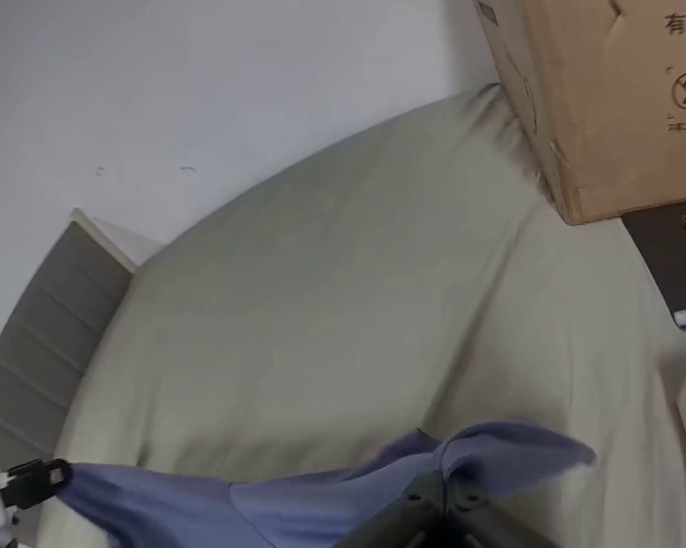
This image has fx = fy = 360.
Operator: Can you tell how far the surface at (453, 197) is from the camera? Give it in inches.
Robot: 19.3
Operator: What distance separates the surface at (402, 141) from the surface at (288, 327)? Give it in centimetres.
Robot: 45.9
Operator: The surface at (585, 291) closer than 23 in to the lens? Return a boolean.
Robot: true
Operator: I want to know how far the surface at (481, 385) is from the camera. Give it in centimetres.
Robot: 27.9
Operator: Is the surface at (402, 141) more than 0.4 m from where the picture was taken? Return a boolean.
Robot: true
